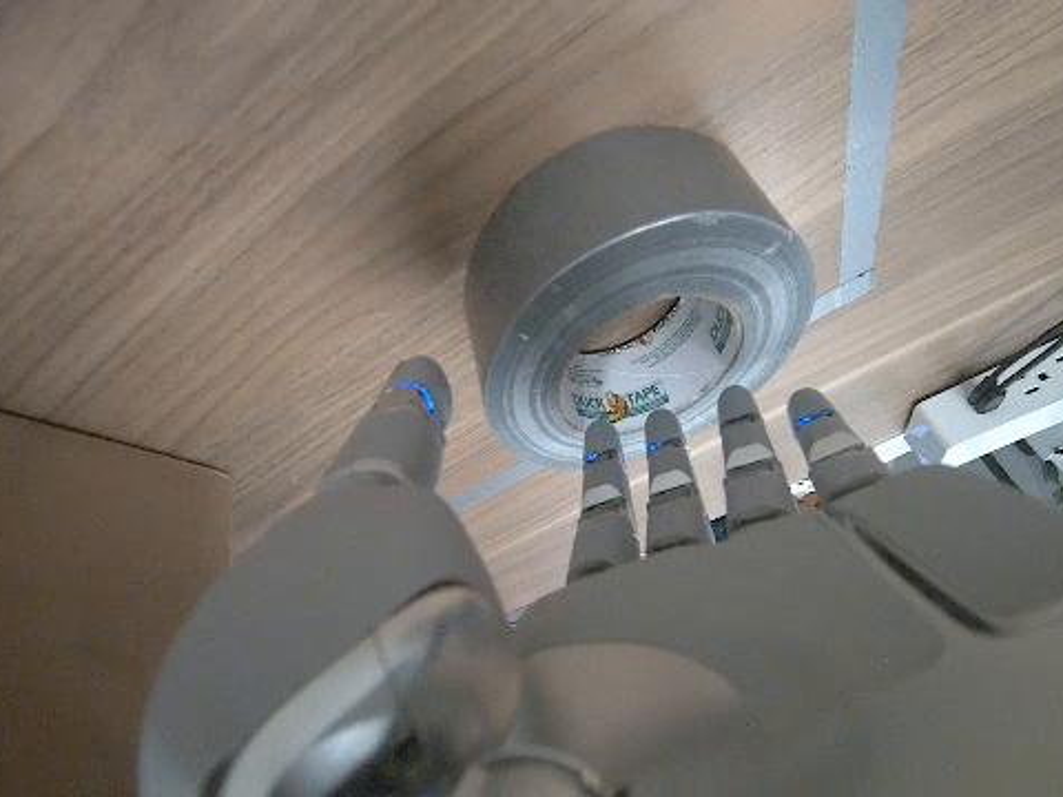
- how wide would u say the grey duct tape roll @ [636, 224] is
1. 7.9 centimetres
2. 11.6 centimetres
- 2
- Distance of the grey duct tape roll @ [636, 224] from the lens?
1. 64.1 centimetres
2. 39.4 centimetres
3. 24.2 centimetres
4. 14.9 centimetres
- 4
